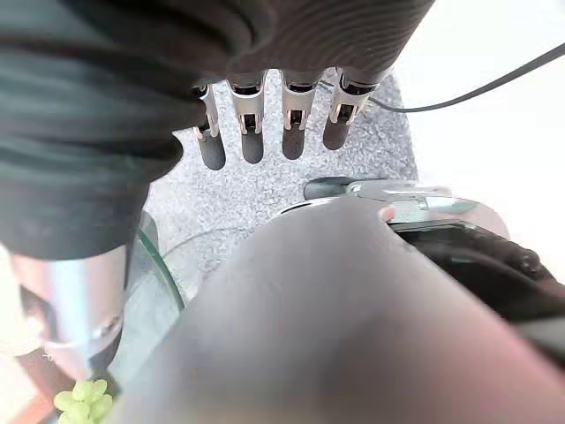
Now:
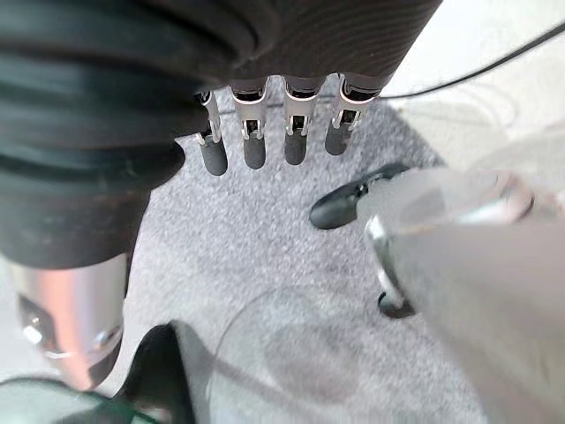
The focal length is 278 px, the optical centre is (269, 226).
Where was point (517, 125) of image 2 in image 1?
out of view
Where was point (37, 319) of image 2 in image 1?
moved
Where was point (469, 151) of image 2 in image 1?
[545, 166]
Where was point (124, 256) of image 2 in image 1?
on the gripper
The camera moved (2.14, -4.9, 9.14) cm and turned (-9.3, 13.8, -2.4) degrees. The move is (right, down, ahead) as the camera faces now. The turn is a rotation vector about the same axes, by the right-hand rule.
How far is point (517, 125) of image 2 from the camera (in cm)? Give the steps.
Match in image 1: out of view, so can't triangulate
Estimated depth ≈ 49.1 cm
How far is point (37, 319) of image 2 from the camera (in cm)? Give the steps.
Match in image 1: it moved, so can't triangulate
Estimated depth ≈ 7.3 cm
